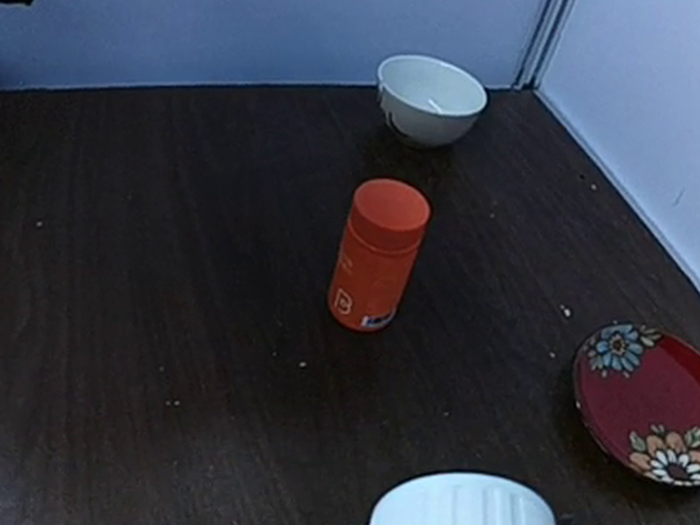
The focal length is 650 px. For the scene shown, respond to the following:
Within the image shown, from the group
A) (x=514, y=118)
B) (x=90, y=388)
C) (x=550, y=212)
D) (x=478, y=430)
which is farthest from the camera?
(x=514, y=118)

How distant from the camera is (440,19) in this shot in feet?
2.54

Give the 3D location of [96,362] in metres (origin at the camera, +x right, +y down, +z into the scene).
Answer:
(-0.175, 0.069, 0.419)

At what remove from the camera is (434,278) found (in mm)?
538

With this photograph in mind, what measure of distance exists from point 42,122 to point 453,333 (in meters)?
0.44

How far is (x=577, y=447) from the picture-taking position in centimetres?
43.9

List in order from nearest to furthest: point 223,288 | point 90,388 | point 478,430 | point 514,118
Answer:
1. point 90,388
2. point 478,430
3. point 223,288
4. point 514,118

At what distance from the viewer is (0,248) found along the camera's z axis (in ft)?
1.53

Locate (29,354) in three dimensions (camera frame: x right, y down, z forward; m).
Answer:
(-0.223, 0.066, 0.410)

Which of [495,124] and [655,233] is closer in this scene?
[655,233]

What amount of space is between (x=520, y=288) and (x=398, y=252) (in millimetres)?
173

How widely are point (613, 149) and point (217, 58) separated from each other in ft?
1.61

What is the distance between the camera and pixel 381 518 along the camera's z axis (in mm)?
85

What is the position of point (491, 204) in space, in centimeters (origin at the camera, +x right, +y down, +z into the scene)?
(14.0, -5.7, 62.6)

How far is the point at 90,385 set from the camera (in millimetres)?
406

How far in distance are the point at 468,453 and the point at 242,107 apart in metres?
0.42

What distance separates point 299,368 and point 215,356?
0.194 ft

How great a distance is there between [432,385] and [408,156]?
27.5 cm

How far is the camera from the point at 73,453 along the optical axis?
370mm

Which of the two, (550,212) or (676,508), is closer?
(676,508)

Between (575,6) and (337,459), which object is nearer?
(337,459)

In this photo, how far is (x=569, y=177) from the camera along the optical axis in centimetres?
69.1

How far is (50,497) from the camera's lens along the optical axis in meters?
0.35
